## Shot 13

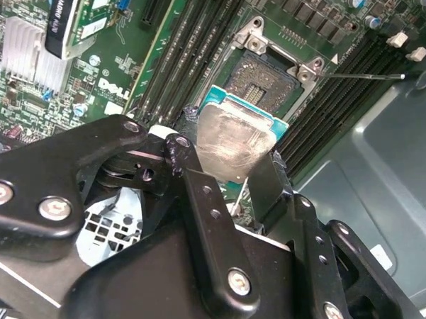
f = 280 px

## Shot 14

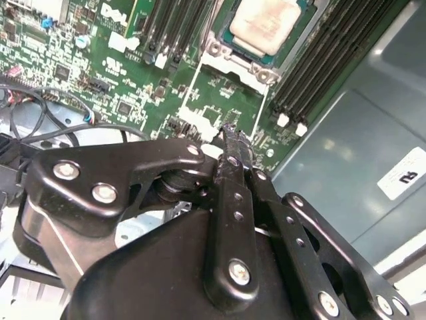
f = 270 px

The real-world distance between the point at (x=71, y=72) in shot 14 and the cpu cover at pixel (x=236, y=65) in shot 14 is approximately 14.0 cm.
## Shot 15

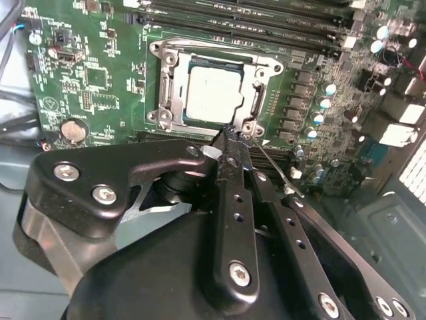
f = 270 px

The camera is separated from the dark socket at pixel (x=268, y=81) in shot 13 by 21.9 cm.
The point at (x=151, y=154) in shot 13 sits 10.7 cm from the camera.
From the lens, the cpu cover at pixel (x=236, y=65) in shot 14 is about 21.5 cm away.
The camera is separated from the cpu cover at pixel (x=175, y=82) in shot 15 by 20.3 cm.
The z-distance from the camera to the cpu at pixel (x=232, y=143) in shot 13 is 14.6 cm.
